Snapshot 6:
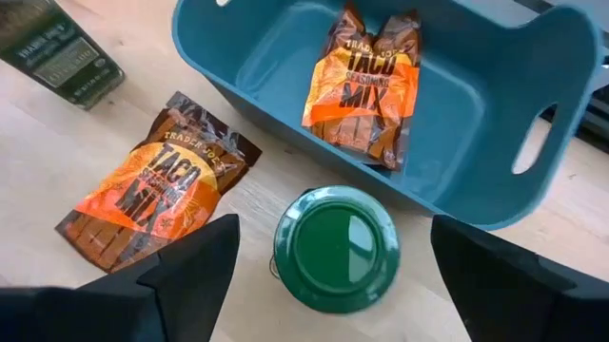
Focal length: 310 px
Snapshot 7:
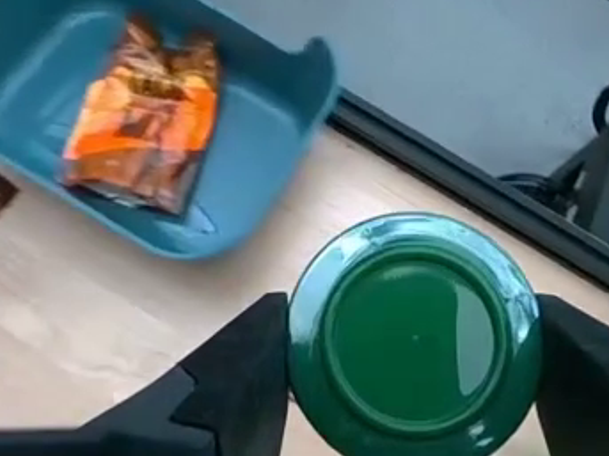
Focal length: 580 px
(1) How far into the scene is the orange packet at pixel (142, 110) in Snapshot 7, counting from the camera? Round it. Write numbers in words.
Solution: Thirty-four centimetres
